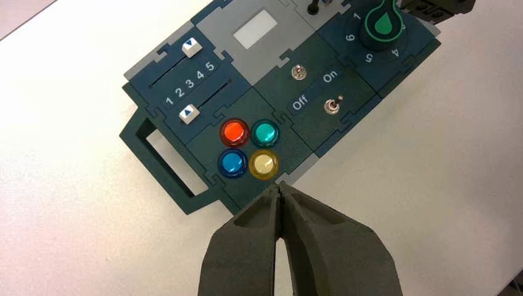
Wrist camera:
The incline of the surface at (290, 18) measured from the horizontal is 0 deg.
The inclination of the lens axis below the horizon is 84 deg.
